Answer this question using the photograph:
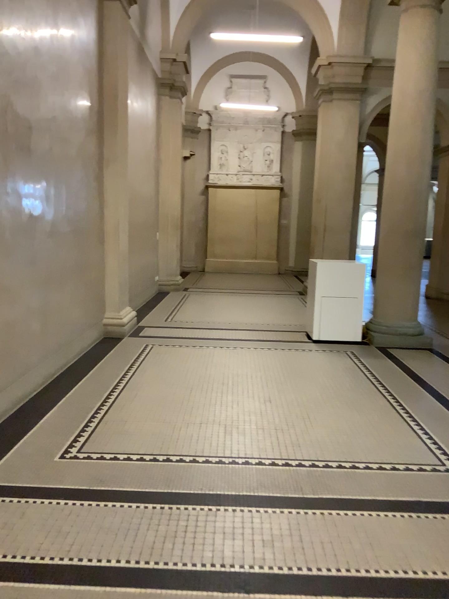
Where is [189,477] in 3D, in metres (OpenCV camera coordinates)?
(-0.20, 1.00, 2.76)

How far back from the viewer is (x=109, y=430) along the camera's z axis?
3.35 m

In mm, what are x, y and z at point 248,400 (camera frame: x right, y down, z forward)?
(182, 828, 3998)

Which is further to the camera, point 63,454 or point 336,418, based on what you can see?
point 336,418

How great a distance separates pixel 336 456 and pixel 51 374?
8.74 feet

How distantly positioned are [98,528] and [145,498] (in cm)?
32

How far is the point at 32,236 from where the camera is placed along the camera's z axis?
153 inches

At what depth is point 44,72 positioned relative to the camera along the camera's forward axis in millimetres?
3971

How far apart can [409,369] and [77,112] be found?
4.11 metres

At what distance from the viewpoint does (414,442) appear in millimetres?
3301

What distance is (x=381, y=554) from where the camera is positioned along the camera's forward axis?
7.09 feet

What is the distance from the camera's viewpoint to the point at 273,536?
227 centimetres

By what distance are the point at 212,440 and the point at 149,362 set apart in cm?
184

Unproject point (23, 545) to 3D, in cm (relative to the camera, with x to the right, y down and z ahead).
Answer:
(-88, 108, 215)

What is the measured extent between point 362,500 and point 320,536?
0.41 meters

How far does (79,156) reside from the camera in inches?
193

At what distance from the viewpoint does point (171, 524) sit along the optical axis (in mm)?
2322

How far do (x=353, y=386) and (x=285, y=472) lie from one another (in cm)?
180

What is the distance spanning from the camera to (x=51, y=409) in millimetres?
3699
